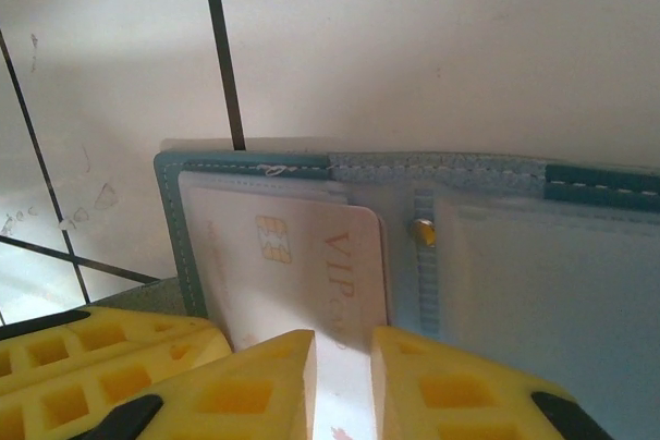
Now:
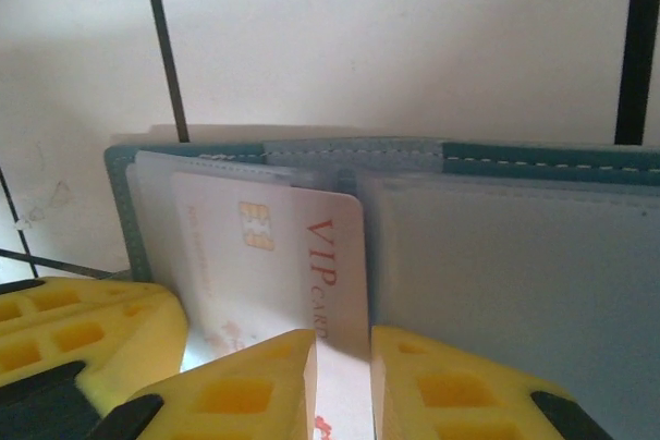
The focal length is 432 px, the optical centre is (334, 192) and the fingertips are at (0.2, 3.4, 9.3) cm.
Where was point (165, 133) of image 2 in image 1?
[217, 139]
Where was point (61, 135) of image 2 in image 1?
[108, 138]
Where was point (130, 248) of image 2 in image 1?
[178, 255]
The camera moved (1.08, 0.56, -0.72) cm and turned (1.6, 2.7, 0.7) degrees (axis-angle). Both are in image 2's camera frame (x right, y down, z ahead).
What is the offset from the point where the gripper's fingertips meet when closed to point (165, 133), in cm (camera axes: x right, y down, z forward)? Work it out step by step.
Same point in image 1: (217, 139)
Lens distortion: small
Without the rotation = (217, 139) rotated by (-1.6, -2.7, -0.7) degrees = (195, 152)
Shift in x = 195 - 165 = 30 px
Pixels from centre = 195 - 334 = -139 px
Depth = (focal length * move right - pixels from centre * move ahead) / shift = (432 * 1.08 - (-139) * (-0.72)) / 30 = (466.56 - 100.08) / 30 = 366.48 / 30 = 12.2 cm
Right of the camera = (x - centre x) * depth / focal length = (165 - 334) * 12.2 / 432 = -4.8 cm
Down from the camera = (y - centre y) * depth / focal length = (133 - 192) * 12.2 / 432 = -1.7 cm
Offset = (right, down, depth) - fingertips = (-4.8, -1.7, 12.2) - (0.2, 3.4, 9.3) = (-5.0, -5.1, 2.9) cm
Between the fingers? no
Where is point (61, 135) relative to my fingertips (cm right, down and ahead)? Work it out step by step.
Same point in image 1: (108, 138)
Lens distortion: small
Without the rotation = (108, 138) rotated by (-1.6, -2.7, -0.7) degrees = (82, 152)
Shift in x = 82 - 61 = 21 px
Pixels from centre = 82 - 334 = -252 px
Depth = (focal length * move right - pixels from centre * move ahead) / shift = (432 * 1.08 - (-252) * (-0.72)) / 21 = (466.56 - 181.44) / 21 = 285.12 / 21 = 13.6 cm
Right of the camera = (x - centre x) * depth / focal length = (61 - 334) * 13.6 / 432 = -8.6 cm
Down from the camera = (y - centre y) * depth / focal length = (135 - 192) * 13.6 / 432 = -1.8 cm
Offset = (right, down, depth) - fingertips = (-8.6, -1.8, 13.6) - (0.2, 3.4, 9.3) = (-8.8, -5.2, 4.3) cm
Between the fingers? no
